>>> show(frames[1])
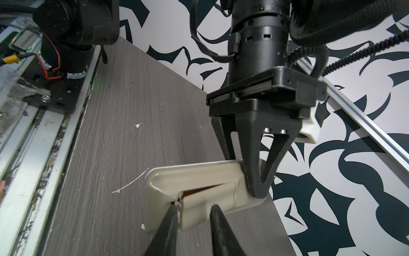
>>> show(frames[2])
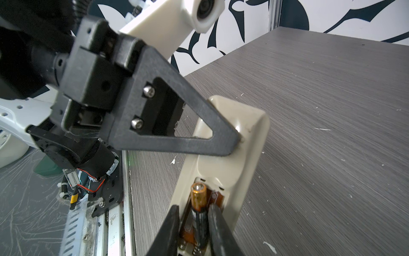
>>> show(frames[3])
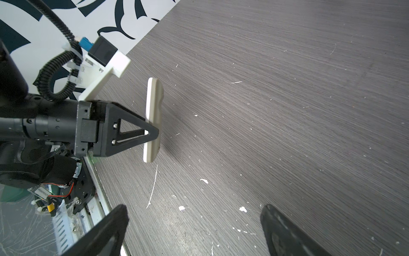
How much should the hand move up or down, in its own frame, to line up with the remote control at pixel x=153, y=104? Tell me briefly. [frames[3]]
1.8 centimetres up in the tool frame.
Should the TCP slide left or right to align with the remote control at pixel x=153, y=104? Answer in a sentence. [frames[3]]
I'm going with left.
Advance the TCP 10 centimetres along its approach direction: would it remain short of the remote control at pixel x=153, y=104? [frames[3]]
Yes.
